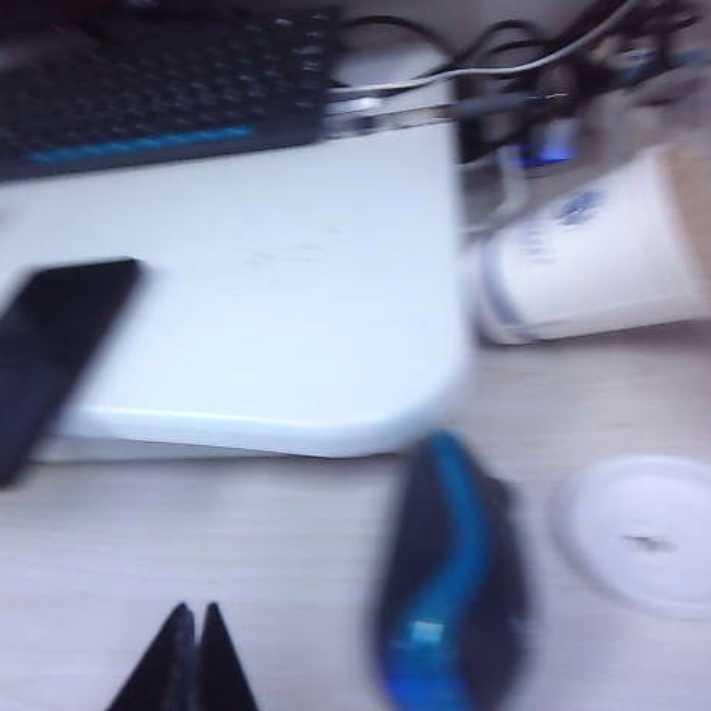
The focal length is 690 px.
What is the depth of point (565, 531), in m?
0.256
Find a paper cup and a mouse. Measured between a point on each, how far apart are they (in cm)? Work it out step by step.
Paper cup: pixel (601, 260), depth ≈ 28.1 cm
Mouse: pixel (450, 619), depth ≈ 18.8 cm
Difference in the image plane ≈ 13.9 cm
Depth difference = 28.1 − 18.8 = 9.3 cm
Distance = √(difference in the image plane² + depth difference²) = √(13.9² + 9.3²) = 16.7 cm
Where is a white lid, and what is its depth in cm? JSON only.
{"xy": [648, 525], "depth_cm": 25.0}
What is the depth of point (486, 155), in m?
0.468
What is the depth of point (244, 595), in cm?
27.0
